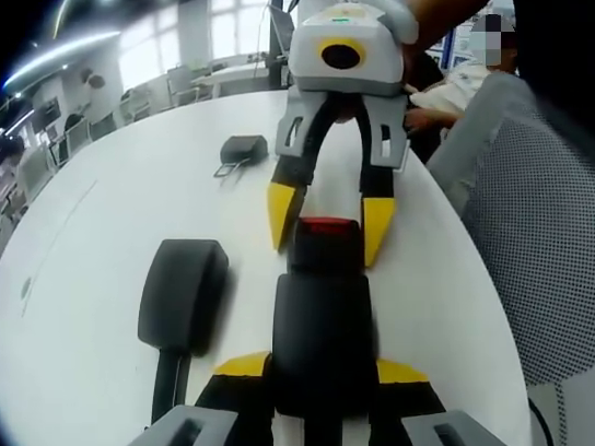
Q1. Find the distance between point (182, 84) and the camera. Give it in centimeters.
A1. around 287.8 cm

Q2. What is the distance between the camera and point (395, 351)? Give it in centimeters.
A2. around 11.3 cm

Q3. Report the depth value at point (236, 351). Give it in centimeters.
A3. around 12.0 cm

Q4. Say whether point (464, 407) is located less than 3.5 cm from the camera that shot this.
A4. no

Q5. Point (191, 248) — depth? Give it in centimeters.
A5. around 14.1 cm

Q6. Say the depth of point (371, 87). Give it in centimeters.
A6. around 14.4 cm

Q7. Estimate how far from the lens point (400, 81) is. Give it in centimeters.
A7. around 13.1 cm

